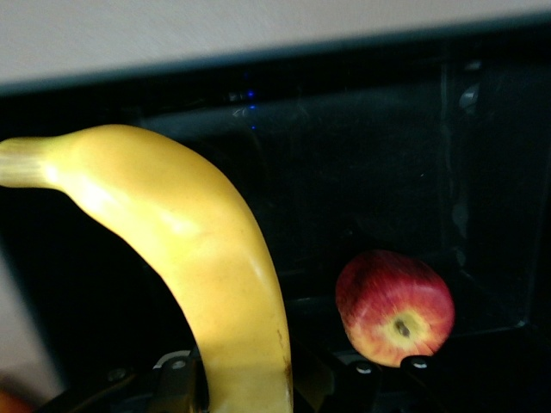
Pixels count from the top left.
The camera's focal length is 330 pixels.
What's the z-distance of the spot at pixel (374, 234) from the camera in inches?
10.0

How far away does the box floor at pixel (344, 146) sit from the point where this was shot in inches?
9.0

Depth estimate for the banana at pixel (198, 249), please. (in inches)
4.3

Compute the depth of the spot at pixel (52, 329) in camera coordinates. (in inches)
6.8

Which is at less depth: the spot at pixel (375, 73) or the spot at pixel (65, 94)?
spot at pixel (65, 94)

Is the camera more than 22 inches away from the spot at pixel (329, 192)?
No.

